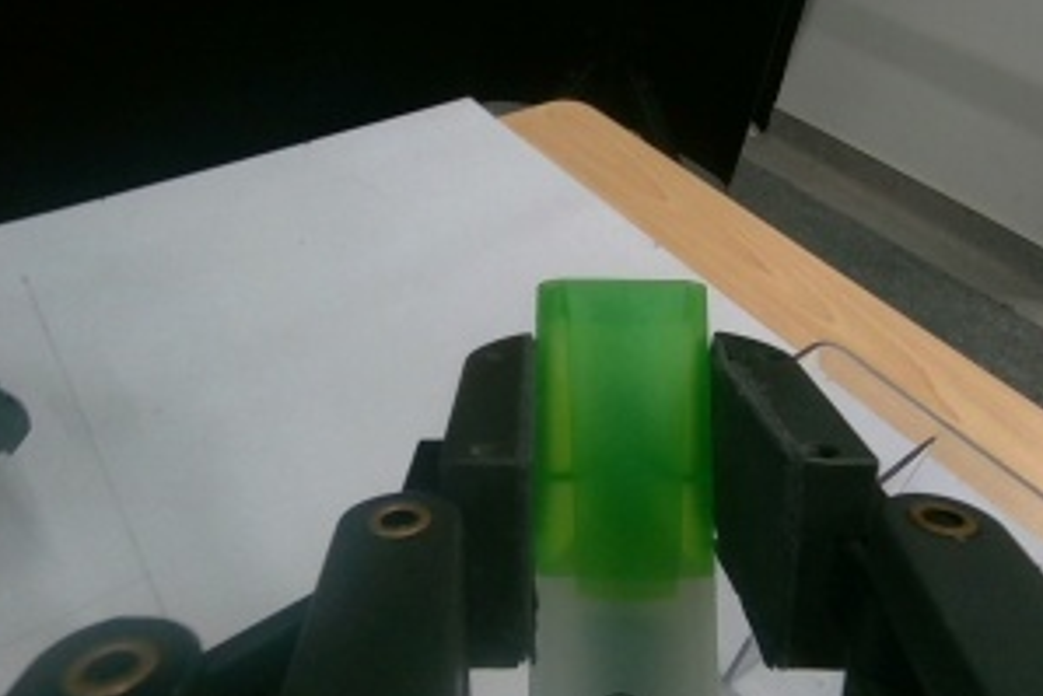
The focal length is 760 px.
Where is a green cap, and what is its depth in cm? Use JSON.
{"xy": [621, 330], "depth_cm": 8.8}
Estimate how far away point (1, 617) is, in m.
0.258
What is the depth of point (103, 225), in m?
0.409
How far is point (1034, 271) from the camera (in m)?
1.518
